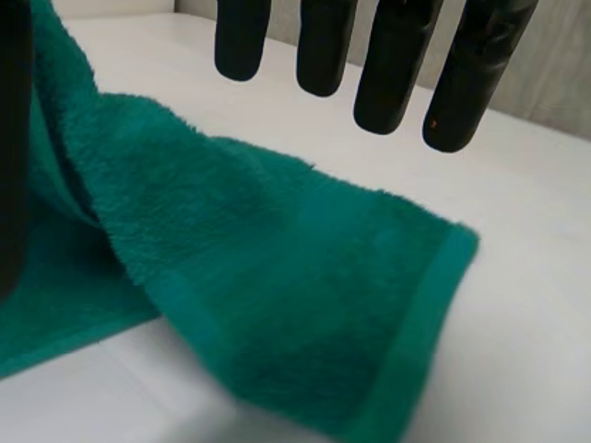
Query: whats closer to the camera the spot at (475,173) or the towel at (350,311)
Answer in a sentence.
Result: In the comparison between the spot at (475,173) and the towel at (350,311), the closer to the camera is the towel at (350,311).
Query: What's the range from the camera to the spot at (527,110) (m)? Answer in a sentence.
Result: Relative to the camera, the spot at (527,110) sits at a depth of 0.629 m.
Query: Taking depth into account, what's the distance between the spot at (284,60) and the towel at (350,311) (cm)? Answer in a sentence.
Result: The 3D distance between the spot at (284,60) and the towel at (350,311) comes to 50.7 cm.
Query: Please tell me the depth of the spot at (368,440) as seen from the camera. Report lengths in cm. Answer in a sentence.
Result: The distance between the lens and the spot at (368,440) is 20.8 cm.
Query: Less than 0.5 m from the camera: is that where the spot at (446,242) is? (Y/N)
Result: Y
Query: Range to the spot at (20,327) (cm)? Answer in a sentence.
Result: The spot at (20,327) lies at roughly 21.3 cm from the camera.
